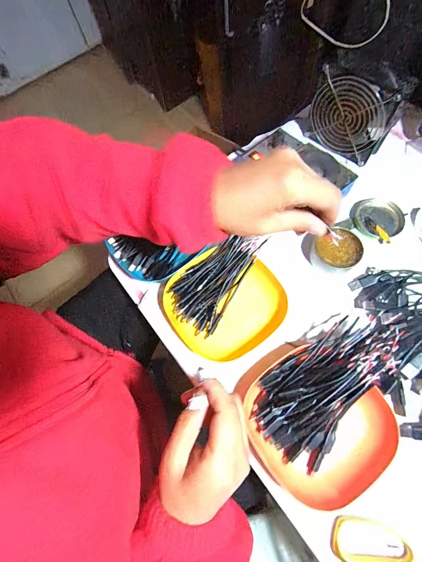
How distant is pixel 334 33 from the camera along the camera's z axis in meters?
0.515

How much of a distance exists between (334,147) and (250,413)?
0.430m

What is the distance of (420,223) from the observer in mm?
397

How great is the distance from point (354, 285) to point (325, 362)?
12.2cm

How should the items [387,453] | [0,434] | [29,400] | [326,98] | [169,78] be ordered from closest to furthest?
[0,434], [29,400], [387,453], [326,98], [169,78]

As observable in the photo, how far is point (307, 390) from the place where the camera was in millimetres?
299

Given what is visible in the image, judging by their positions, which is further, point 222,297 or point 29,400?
point 222,297

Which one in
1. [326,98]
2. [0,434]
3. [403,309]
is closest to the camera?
[0,434]

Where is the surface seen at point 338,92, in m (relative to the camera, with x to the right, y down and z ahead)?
(0.182, -0.269, 0.393)

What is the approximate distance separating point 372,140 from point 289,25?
37.7 cm

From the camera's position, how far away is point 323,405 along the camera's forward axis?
0.292m

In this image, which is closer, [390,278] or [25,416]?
[25,416]

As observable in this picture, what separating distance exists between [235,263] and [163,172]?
0.563 feet

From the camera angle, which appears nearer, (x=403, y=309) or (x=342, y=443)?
(x=342, y=443)

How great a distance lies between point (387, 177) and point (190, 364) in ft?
1.548

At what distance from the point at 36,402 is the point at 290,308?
288 millimetres

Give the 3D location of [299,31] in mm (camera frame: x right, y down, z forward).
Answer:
(188, -528, 582)

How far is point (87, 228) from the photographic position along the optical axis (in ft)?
0.907

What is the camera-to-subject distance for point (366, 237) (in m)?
0.392

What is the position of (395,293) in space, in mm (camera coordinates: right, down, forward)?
(236, 16, 353)

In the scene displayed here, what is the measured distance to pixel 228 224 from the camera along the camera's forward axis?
23.0 centimetres

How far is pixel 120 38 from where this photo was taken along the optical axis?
88.9 centimetres

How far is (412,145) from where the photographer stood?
0.450 metres
